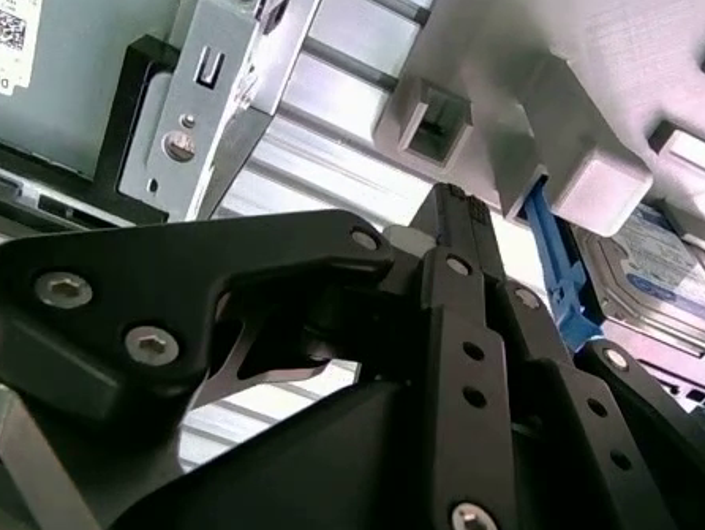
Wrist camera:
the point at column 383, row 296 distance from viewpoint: 11.3 centimetres
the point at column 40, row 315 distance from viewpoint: 7.3 centimetres
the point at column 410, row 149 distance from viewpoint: 31.8 centimetres
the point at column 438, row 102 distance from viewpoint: 33.2 centimetres
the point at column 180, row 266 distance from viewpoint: 8.9 centimetres
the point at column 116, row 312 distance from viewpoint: 7.7 centimetres
